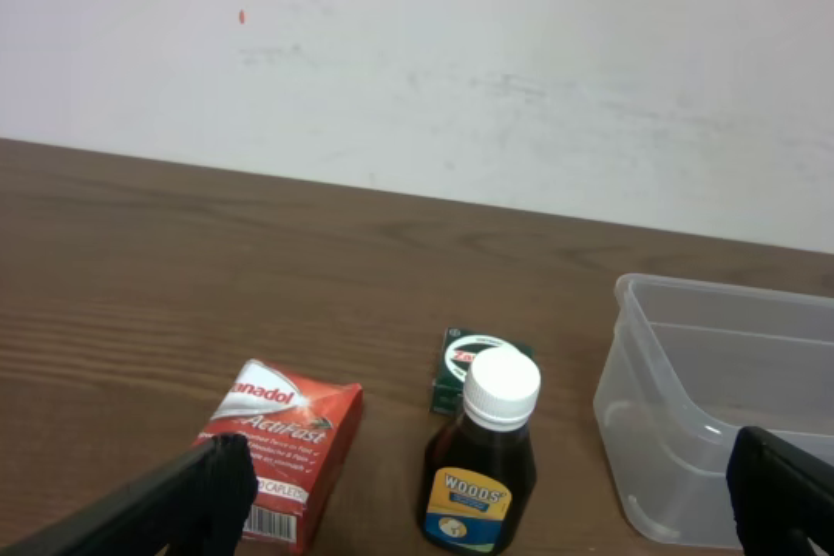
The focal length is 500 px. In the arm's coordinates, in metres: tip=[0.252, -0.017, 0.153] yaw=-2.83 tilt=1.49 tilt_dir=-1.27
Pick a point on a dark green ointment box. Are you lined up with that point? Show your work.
Dark green ointment box: at (467, 342)
Spot straight below the gripper: below the picture
Error right in the picture ≈ 0.017 m
Error up in the picture ≈ 0.209 m
Picture right, in the arm's axes = (cos(yaw), sin(yaw)) = (cos(-2.83), sin(-2.83)) = (-0.952, -0.307)
Picture up, in the arm's axes = (-sin(yaw), cos(yaw)) = (0.307, -0.952)
Move = error right × picture right + error up × picture up = 0.017 × (-0.952, -0.307) + 0.209 × (0.307, -0.952) = (0.048, -0.204) m
Target = tip + move = (0.252, -0.017) + (0.048, -0.204) = (0.300, -0.221) m
Length of the move = √(0.048² + (-0.204)²) = 0.210 m
Lined up (within 0.02 m)? 0.210 ≥ 0.02, so no
